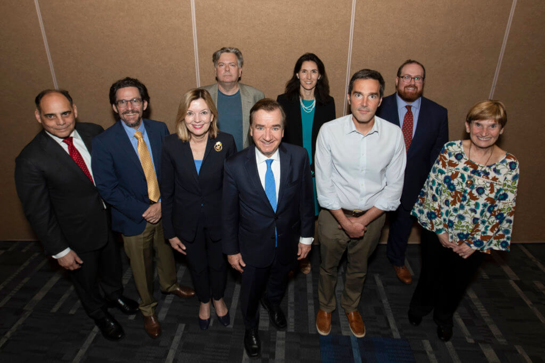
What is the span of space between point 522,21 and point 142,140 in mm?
3446

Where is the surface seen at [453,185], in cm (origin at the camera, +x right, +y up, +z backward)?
(119, -2, -218)

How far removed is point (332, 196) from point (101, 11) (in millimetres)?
2620

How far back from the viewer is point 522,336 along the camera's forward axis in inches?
104

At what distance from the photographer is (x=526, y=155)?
3455mm

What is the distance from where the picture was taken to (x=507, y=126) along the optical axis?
332cm

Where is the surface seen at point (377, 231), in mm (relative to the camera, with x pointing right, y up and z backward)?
(788, -379, -2469)

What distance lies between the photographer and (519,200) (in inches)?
144

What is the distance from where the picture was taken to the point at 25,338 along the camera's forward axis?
8.60ft

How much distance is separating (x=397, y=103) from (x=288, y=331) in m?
2.10

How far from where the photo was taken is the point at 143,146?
2.38 meters

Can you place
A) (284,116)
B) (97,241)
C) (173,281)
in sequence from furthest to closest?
(173,281) > (97,241) > (284,116)

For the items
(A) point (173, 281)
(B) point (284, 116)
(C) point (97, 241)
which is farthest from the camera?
(A) point (173, 281)

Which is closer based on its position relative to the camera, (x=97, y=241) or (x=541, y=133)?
(x=97, y=241)

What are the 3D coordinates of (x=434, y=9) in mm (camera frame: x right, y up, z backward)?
(1443, 1536, -2941)

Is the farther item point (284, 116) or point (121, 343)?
point (121, 343)

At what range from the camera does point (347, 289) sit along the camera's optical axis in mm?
2699

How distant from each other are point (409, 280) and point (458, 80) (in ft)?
6.50

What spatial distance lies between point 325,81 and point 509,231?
1776 millimetres

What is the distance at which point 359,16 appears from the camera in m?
2.98

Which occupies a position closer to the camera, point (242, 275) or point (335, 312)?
point (242, 275)

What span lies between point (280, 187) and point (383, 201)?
0.79m

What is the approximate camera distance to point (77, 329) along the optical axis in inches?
106
